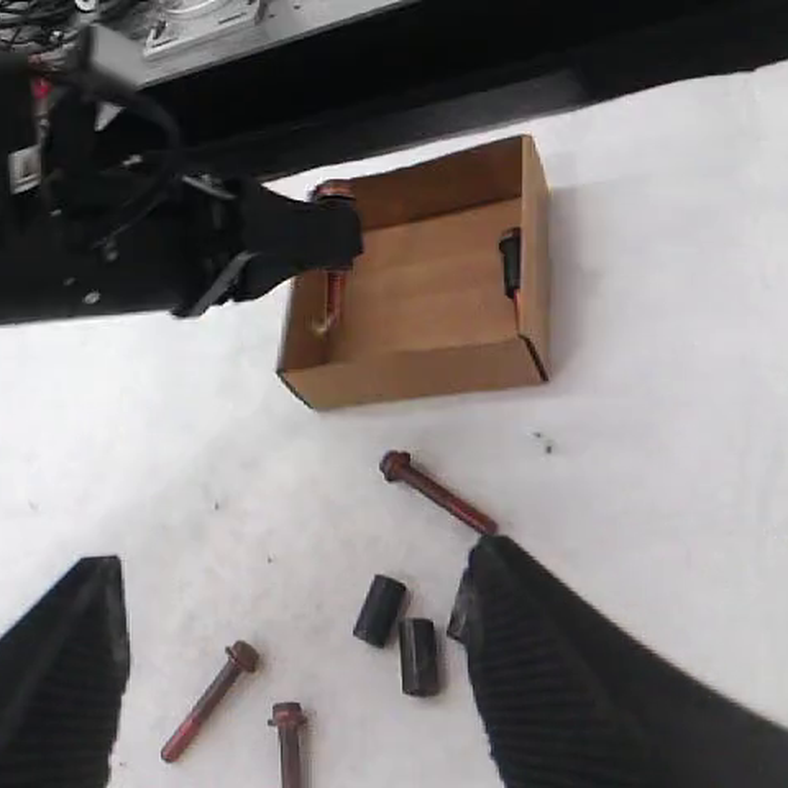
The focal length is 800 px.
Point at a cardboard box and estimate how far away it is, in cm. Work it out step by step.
Pixel: (429, 327)
Edges: (293, 288), (547, 258)
Span in the image = √((547 − 293)² + (288 − 258)²) = 256 px
Actual span ≈ 16.1 cm
Distance = focal length × actual span / span in the image = 800 × 16.1 / 256 = 50.3 cm
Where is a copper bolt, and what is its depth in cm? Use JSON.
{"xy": [289, 718], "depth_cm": 41.8}
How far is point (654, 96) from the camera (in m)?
0.528
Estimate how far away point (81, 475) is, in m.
0.591
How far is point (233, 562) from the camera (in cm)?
49.2
